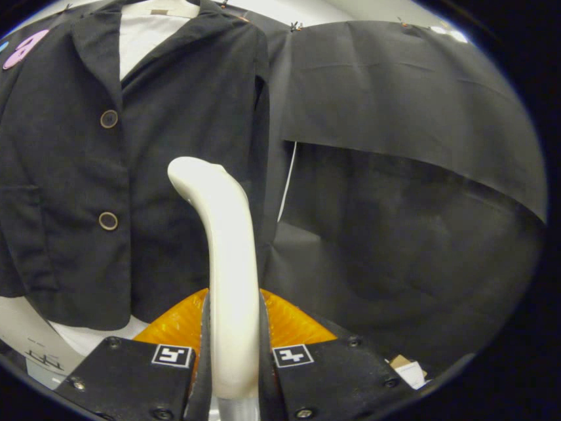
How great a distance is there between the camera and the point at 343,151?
27.71 inches

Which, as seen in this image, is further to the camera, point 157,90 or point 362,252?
point 362,252

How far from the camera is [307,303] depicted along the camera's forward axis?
0.865m

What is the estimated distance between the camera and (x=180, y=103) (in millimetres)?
193

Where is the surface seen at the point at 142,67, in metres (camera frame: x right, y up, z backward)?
(-0.143, 0.188, -0.143)

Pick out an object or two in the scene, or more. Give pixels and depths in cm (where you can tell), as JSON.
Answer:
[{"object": "black jacket", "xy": [75, 184], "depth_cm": 13.7}, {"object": "white hanger", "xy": [170, 4]}, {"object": "cream steamer handle", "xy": [225, 276], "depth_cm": 11.5}]

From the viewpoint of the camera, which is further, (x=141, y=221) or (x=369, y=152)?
(x=369, y=152)

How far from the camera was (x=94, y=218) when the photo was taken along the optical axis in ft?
0.518

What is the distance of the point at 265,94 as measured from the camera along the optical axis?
0.941 feet

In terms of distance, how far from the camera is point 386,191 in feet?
1.959

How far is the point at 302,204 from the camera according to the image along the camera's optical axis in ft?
2.838

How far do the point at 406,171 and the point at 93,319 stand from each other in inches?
31.31

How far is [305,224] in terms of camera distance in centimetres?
86.5

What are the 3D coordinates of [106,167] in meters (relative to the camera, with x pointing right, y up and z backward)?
(-0.173, 0.051, -0.155)

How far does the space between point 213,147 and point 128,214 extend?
13.5cm

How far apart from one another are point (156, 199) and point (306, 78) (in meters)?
0.775

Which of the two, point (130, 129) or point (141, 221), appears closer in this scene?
point (130, 129)

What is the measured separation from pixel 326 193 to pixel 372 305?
533 mm
